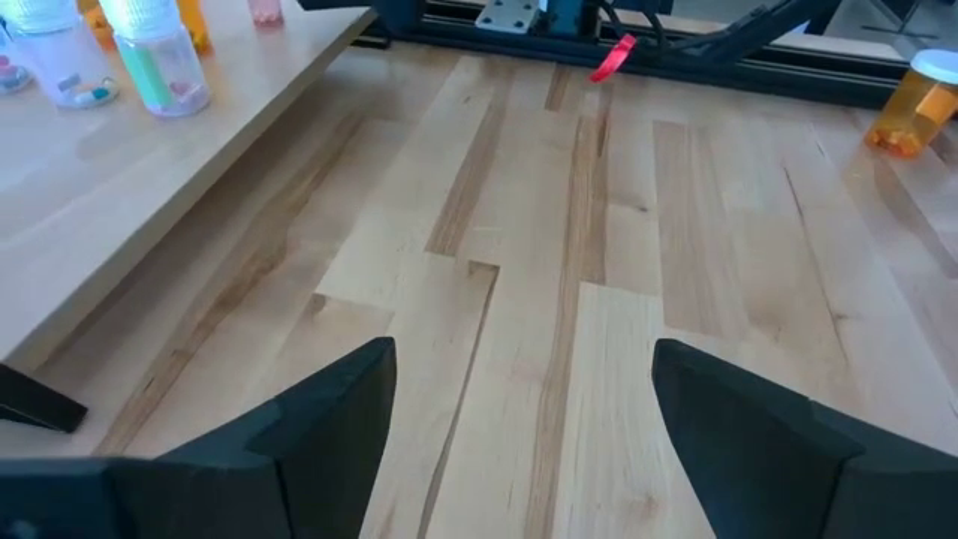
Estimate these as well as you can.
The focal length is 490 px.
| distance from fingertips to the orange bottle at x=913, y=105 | 41.6 centimetres |
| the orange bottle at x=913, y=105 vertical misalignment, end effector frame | 5.1 centimetres up |
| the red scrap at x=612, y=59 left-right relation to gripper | Right |
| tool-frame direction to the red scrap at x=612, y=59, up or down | Up |
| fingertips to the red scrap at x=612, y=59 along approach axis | 36.7 centimetres |
